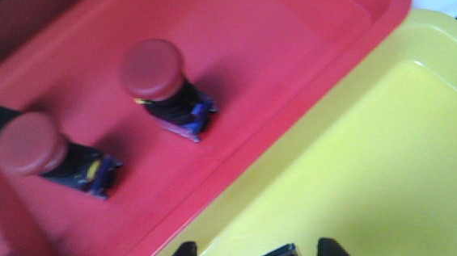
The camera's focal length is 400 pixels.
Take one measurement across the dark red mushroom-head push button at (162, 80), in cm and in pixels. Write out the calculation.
Real size ≈ 7.3 cm
Opposite edges: (131, 49), (206, 124)
Size in pixels = √((206 - 131)² + (124 - 49)²) = 106 px
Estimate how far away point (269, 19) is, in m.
0.32
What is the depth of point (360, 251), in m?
0.26
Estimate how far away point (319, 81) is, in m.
0.27
